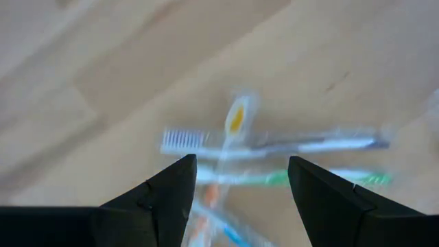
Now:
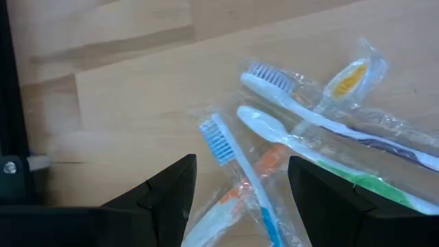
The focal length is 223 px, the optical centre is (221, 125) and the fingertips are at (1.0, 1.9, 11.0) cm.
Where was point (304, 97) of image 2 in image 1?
[212, 143]
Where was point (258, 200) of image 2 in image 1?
[218, 227]
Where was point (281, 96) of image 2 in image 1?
[197, 150]
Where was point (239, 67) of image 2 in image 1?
[156, 140]
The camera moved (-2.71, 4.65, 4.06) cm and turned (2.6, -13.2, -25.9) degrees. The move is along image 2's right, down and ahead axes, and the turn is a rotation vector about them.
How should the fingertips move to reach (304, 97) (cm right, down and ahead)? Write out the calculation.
In image 1: (212, 143)
Lens distortion: small
With the camera's turn undone = (212, 143) rotated by (-2.6, 13.2, 25.9) degrees = (253, 159)
Parallax in y = 159 - 97 = 62 px
Pixels from centre = 159 - 125 = 34 px
Depth = (focal length * move down - pixels from centre * move ahead) / parallax = (223 * 4.65 - 34 * 4.06) / 62 = (1036.95 - 138.04) / 62 = 898.91 / 62 = 14.5 cm
Right of the camera = (x - centre x) * depth / focal length = (304 - 221) * 14.5 / 223 = 5.4 cm
Down from the camera = (y - centre y) * depth / focal length = (97 - 125) * 14.5 / 223 = -1.8 cm
Offset = (right, down, depth) - fingertips = (5.4, -1.8, 14.5) - (1.0, 1.9, 11.0) = (4.4, -3.7, 3.5) cm
Would the fingertips close on that exact spot? no
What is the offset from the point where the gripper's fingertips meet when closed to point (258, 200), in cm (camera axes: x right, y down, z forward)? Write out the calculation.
In image 1: (218, 227)
Lens distortion: small
With the camera's turn undone = (218, 227) rotated by (-2.6, 13.2, 25.9) degrees = (221, 239)
Parallax in y = 239 - 200 = 39 px
Pixels from centre = 239 - 125 = 114 px
Depth = (focal length * move down - pixels from centre * move ahead) / parallax = (223 * 4.65 - 114 * 4.06) / 39 = (1036.95 - 462.84) / 39 = 574.11 / 39 = 14.7 cm
Right of the camera = (x - centre x) * depth / focal length = (258 - 221) * 14.7 / 223 = 2.4 cm
Down from the camera = (y - centre y) * depth / focal length = (200 - 125) * 14.7 / 223 = 4.9 cm
Offset = (right, down, depth) - fingertips = (2.4, 4.9, 14.7) - (1.0, 1.9, 11.0) = (1.4, 3.0, 3.7) cm
Would the fingertips close on that exact spot? no
